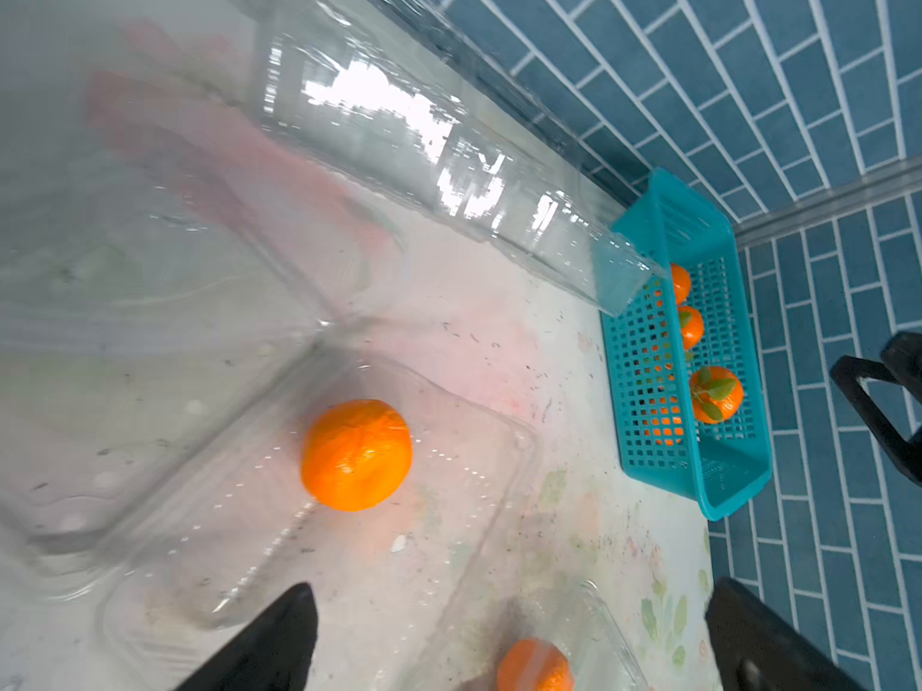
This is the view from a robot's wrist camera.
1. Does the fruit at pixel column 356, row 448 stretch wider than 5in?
no
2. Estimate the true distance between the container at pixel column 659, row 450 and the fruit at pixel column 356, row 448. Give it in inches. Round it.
13
